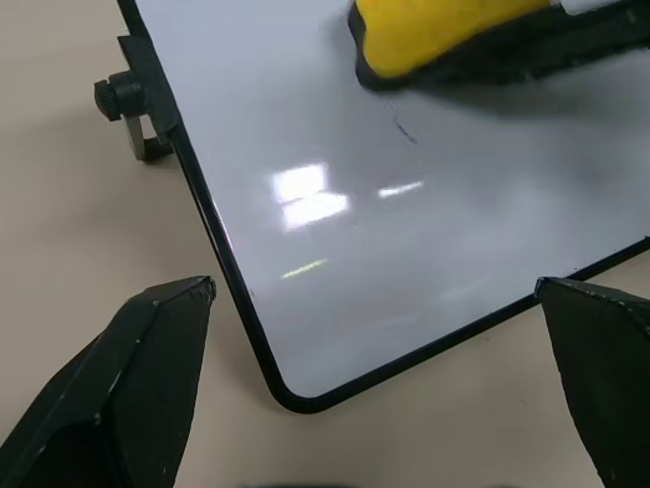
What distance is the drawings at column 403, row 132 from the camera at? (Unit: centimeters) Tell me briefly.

17.2 cm from the camera.

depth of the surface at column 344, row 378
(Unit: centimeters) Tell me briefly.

Somewhere near 15.6 cm.

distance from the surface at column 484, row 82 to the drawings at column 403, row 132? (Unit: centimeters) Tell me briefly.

approx 3.5 cm

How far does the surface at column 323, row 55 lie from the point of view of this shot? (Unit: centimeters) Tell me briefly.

16.9 cm or so.

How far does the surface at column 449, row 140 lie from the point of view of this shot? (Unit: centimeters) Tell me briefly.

Maybe 17.6 cm.

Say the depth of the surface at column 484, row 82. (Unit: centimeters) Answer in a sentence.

It's about 17.4 cm away.

